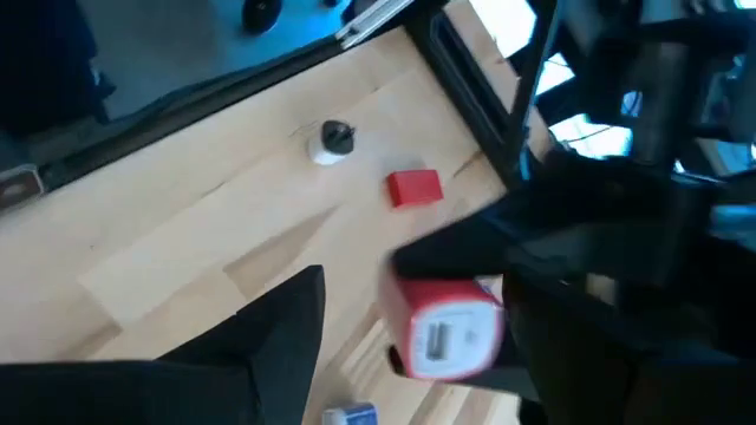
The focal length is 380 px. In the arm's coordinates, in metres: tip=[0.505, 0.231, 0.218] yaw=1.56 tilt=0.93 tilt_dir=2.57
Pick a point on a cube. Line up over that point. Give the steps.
Cube: at (449, 331)
Spot straight below the gripper: (421, 277)
Gap right in the image ≈ 0.008 m
Gap up in the image ≈ -0.015 m
Image right, in the arm's axes = (cos(yaw), sin(yaw)) = (cos(1.56), sin(1.56)) = (0.011, 1.000)
Image up, in the arm's axes = (-sin(yaw), cos(yaw)) = (-1.000, 0.011)
Move = gap right × image right + gap up × image up = 0.008 × (0.011, 1.000) + (-0.015) × (-1.000, 0.011) = (0.015, 0.008) m
Target = tip + move = (0.505, 0.231) + (0.015, 0.008) = (0.520, 0.239) m
Length of the move = √(0.015² + 0.008²) = 0.017 m
Already lined up (within 0.02 m)? 0.017 < 0.02, so yes
